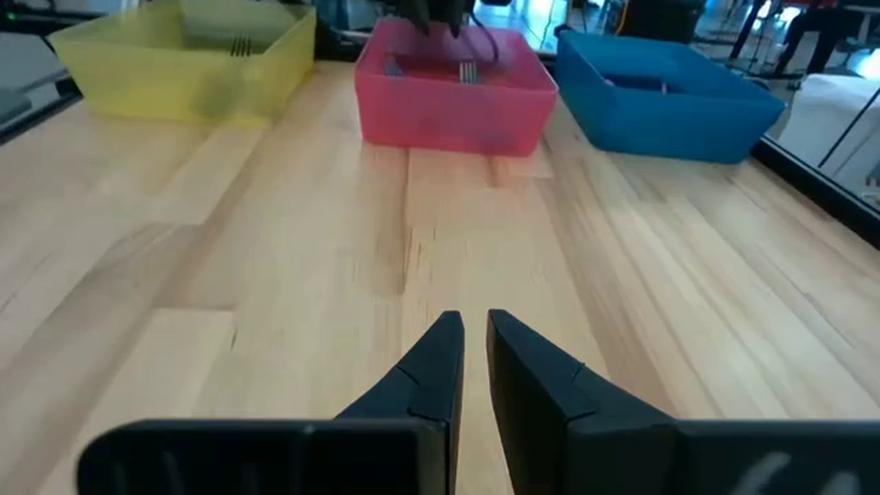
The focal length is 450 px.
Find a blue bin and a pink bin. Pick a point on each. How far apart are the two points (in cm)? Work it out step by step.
Blue bin: pixel (679, 110), depth ≈ 43.3 cm
Pink bin: pixel (426, 110), depth ≈ 40.1 cm
Gap across the image ≈ 24.8 cm
Depth gap = 43.3 − 40.1 = 3.2 cm
Straight-line distance = √(gap across the image² + depth gap²) = √(24.8² + 3.2²) = 25.0 cm
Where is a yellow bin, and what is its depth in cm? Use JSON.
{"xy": [154, 68], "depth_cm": 39.4}
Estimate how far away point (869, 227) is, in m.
0.37
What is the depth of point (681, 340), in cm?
25.9
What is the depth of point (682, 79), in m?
0.61
